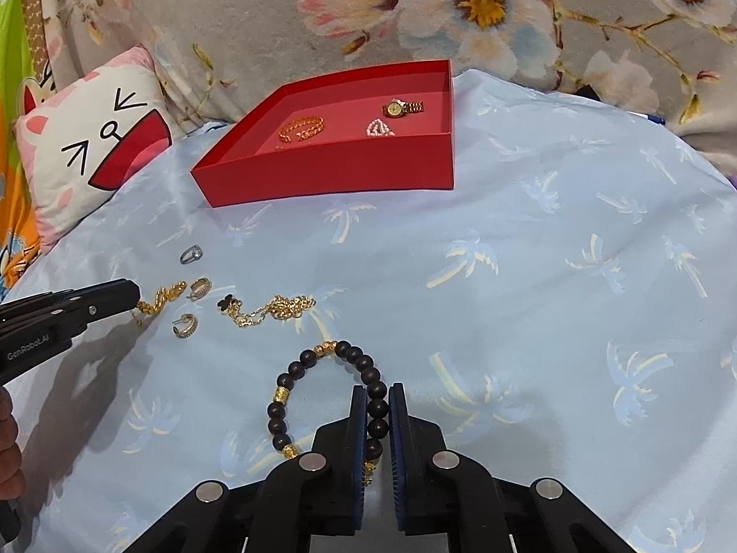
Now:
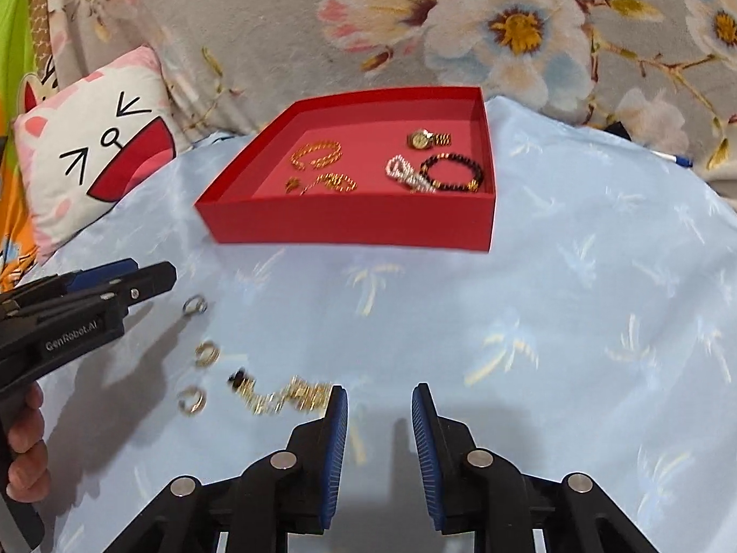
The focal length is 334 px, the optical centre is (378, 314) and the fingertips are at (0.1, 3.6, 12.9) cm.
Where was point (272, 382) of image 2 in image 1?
[256, 302]
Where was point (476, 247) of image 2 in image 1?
[441, 185]
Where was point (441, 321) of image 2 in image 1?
[407, 242]
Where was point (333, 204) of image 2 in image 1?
[313, 155]
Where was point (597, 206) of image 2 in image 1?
[561, 150]
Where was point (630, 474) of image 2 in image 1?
[601, 365]
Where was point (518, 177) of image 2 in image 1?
[485, 132]
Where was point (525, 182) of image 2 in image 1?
[491, 135]
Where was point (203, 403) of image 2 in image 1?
[195, 326]
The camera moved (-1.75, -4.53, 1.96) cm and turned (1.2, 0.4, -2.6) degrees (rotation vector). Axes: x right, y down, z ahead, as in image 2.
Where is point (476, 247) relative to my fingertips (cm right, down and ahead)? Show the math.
In image 1: (441, 185)
Lens distortion: too large to triangulate
Depth by eye ≈ 22.5 cm
Right of the camera ≈ 6.9 cm
Down from the camera ≈ -4.7 cm
Offset = (right, down, depth) - fingertips = (6.9, -4.7, 22.5) - (0.1, 3.6, 12.9) = (6.8, -8.3, 9.6) cm
Between the fingers? no
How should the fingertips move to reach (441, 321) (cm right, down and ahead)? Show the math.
In image 1: (407, 242)
Lens distortion: small
Corrected for the turn = (407, 242) rotated by (-1.2, -0.4, 2.6) degrees = (408, 251)
Shift in y = 251 - 321 = -70 px
Pixels from centre = 251 - 314 = -63 px
Depth = (focal length · move down - pixels from centre · move ahead) / shift = (334 · (-4.53) - (-63) · 1.96) / (-70) = (-1513.02 - (-123.48)) / (-70) = -1389.54 / (-70) = 19.9 cm
Right of the camera = (x - centre x) · depth / focal length = (441 - 378) · 19.9 / 334 = 3.8 cm
Down from the camera = (y - centre y) · depth / focal length = (321 - 314) · 19.9 / 334 = 0.4 cm
Offset = (right, down, depth) - fingertips = (3.8, 0.4, 19.9) - (0.1, 3.6, 12.9) = (3.7, -3.2, 7.0) cm
Between the fingers? no
